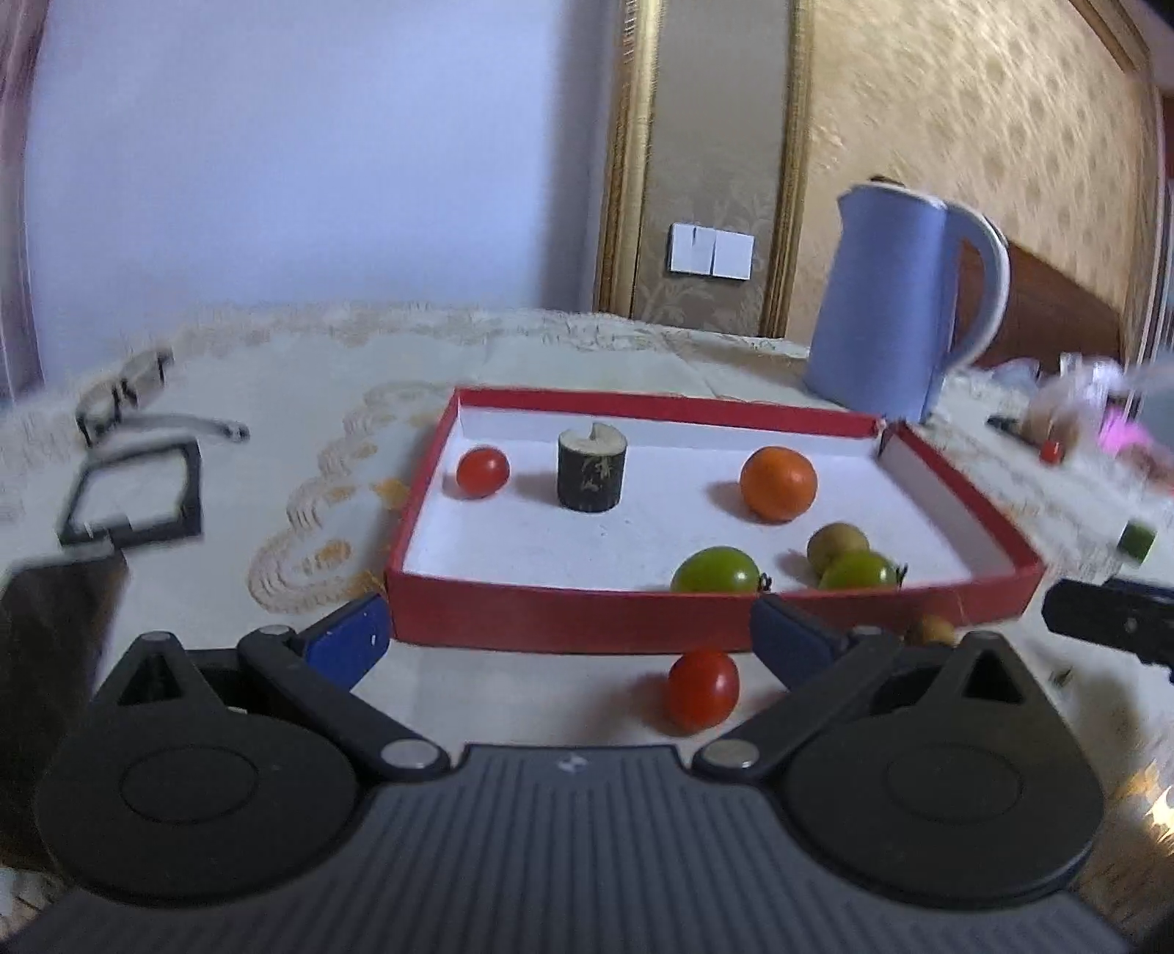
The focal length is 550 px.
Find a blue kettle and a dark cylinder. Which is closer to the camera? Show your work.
Blue kettle: pixel (906, 301), depth ≈ 43.0 cm
Dark cylinder: pixel (591, 470), depth ≈ 26.6 cm
Compare the depths: 26.6 < 43.0
Closer: dark cylinder
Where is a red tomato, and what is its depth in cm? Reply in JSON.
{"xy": [702, 688], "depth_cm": 15.8}
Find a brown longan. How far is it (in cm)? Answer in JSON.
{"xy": [837, 541], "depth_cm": 23.7}
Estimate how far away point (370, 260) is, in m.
0.897
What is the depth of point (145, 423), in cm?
32.1
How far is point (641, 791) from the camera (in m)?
0.053
